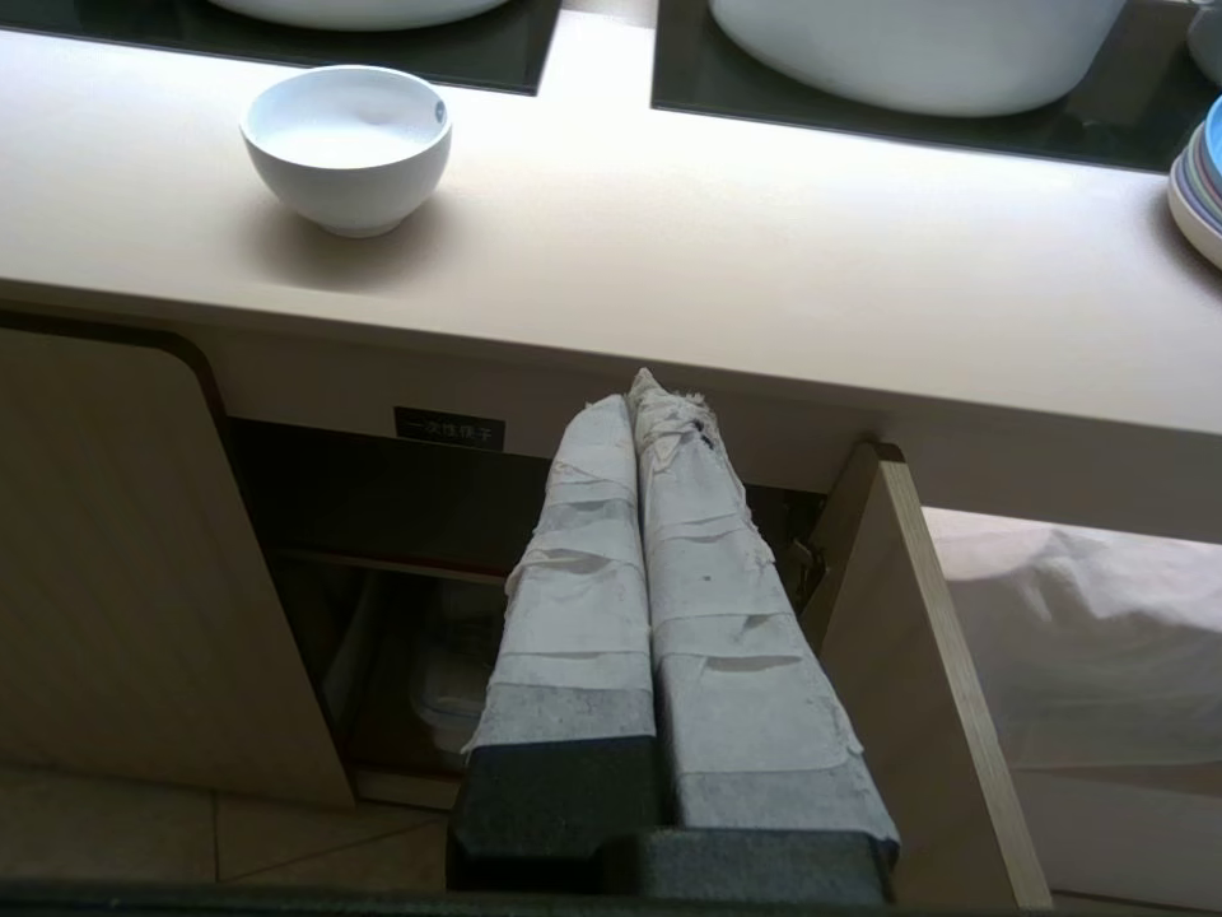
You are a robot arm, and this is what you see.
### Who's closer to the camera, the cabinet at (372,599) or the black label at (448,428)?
the black label

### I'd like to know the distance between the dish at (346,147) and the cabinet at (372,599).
0.709 m

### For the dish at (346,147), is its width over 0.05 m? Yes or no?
yes

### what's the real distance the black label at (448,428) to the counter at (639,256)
0.153 m

